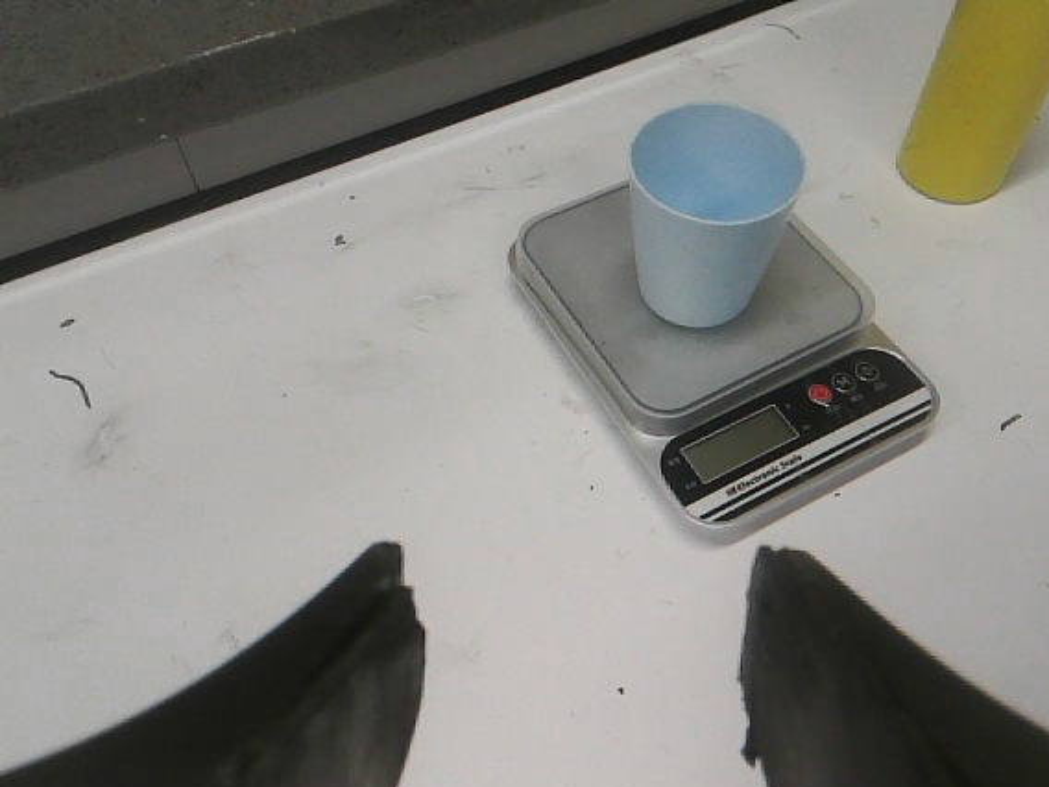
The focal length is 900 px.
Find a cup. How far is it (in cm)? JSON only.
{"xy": [715, 170], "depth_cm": 42.2}
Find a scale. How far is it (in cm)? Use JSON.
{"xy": [752, 414], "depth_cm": 42.9}
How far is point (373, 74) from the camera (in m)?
0.522
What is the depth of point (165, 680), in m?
0.374
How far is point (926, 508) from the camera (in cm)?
42.8
